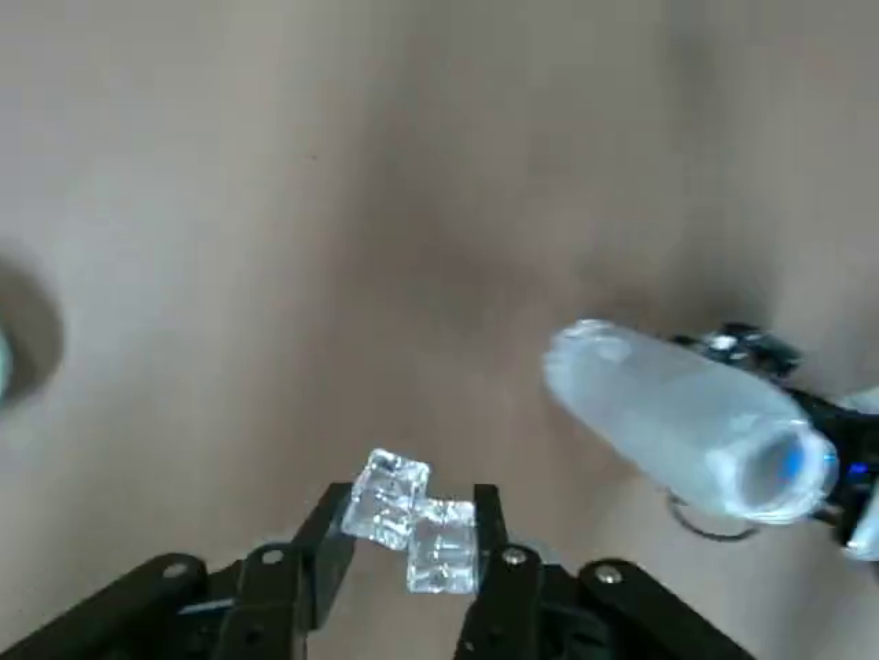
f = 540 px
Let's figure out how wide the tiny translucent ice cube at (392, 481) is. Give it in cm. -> 1.7 cm.
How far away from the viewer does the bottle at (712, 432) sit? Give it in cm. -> 29.2 cm.
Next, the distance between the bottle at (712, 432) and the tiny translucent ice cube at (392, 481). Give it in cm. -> 21.7 cm.
